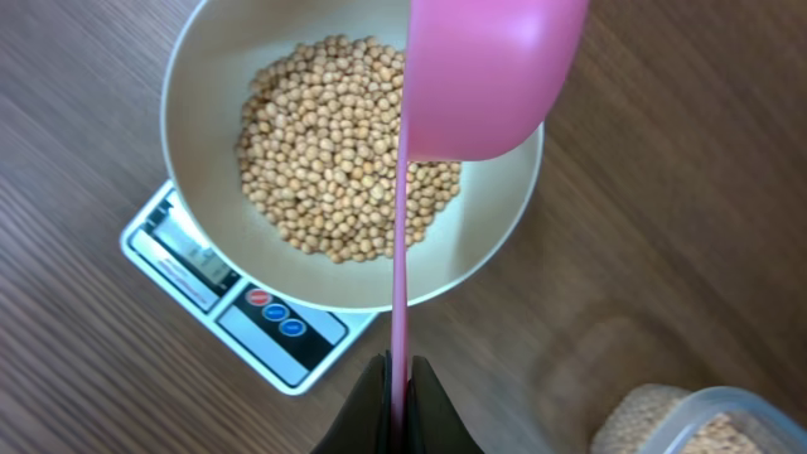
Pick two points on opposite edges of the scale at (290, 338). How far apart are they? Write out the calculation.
Actual span ≈ 15.2 cm
Opposite edges: (144, 205), (335, 358)
Span in pixels = √((335 − 144)² + (358 − 205)²) = 245 px
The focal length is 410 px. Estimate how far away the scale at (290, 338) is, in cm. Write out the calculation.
Distance from the camera = focal length × actual span ÷ span in pixels = 410 × 15.2 ÷ 245 = 25.4 cm
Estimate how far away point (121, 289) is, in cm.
26.4
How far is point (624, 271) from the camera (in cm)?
30.0
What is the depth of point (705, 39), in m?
0.307
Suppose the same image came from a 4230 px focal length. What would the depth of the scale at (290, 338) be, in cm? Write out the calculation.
Distance from the camera = focal length × actual span ÷ span in pixels = 4230 × 15.2 ÷ 245 = 262.4 cm
